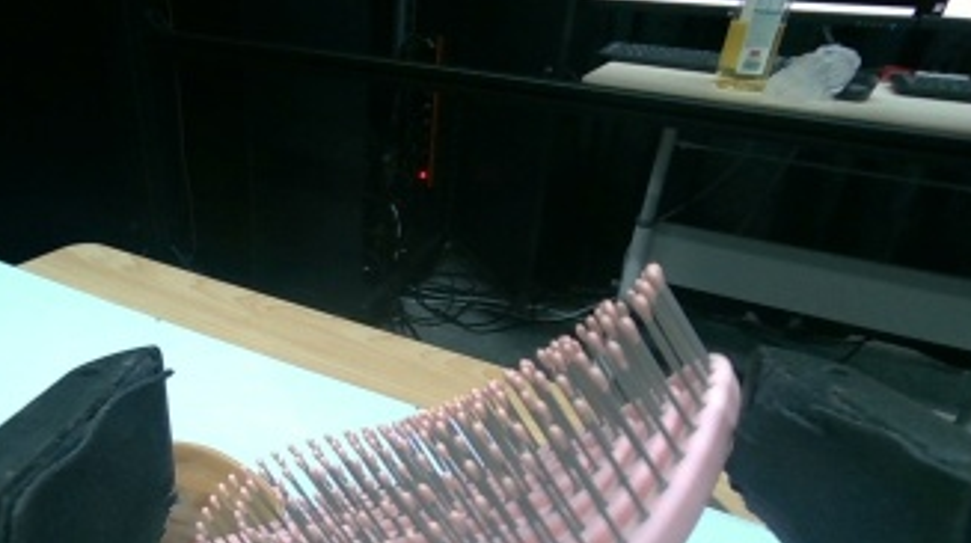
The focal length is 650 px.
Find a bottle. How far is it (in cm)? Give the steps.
Pixel: (752, 34)
Edge pixels: (732, 25), (780, 39)
Size in the image = √((780 − 732)² + (39 − 25)²) = 50 px
Real size ≈ 7.3 cm
Distance from the camera = focal length × real size ÷ size in the image = 650 × 7.3 ÷ 50 = 94.9 cm
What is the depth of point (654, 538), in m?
0.077
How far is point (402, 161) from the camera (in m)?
1.824
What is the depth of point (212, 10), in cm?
129.6
